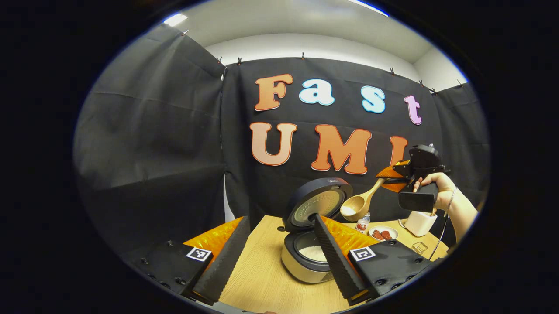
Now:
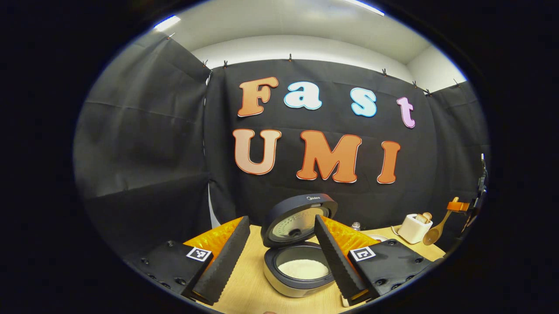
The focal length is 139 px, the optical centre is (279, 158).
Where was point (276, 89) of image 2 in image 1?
[291, 85]
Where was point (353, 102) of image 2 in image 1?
[363, 99]
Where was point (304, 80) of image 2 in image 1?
[317, 78]
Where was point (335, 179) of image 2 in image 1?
[346, 171]
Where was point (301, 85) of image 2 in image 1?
[315, 82]
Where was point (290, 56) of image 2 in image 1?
[302, 55]
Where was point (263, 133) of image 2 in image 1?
[279, 126]
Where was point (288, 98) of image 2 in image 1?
[303, 94]
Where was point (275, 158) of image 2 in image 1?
[291, 150]
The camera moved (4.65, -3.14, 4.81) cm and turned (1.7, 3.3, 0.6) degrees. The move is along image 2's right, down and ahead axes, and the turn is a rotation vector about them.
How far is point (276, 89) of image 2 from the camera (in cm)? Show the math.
Match in image 1: (291, 85)
Lens distortion: too large to triangulate
Depth by eye ≈ 79.9 cm
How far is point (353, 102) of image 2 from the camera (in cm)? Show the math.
Match in image 1: (363, 99)
Lens distortion: too large to triangulate
Depth by eye ≈ 72.8 cm
